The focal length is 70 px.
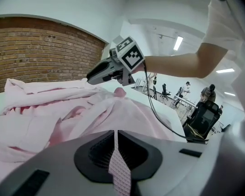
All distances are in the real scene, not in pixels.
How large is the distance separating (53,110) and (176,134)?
396 mm

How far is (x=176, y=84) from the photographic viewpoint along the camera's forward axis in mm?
4614

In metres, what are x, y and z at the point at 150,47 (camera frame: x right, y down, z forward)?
(1.839, -3.181, 3.719)

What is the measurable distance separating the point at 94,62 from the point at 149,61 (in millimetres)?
1520

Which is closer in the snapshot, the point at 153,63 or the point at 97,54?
the point at 153,63

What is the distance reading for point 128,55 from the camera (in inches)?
6.35

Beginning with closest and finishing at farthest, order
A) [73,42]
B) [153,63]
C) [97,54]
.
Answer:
[153,63] → [73,42] → [97,54]

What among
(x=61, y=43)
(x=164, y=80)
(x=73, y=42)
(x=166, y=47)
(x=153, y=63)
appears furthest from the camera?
(x=164, y=80)

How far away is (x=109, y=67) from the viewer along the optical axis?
204 mm

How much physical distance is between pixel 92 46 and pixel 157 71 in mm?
1497

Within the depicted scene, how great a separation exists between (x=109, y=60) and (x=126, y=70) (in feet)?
0.254

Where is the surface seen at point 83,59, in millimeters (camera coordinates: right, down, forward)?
(-751, -764, 1105)

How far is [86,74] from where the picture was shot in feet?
4.384

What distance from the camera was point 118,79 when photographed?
0.818ft

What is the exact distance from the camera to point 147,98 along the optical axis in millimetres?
530

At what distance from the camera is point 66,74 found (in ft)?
3.191

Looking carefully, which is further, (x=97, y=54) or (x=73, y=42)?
(x=97, y=54)

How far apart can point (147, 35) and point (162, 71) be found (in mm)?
4066

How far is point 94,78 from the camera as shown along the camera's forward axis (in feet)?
0.668

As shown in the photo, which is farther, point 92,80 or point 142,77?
point 142,77

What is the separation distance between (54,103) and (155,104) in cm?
52.7

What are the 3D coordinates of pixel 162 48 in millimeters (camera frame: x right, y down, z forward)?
(2693, -3249, 3681)

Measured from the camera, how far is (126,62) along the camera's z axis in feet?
0.577
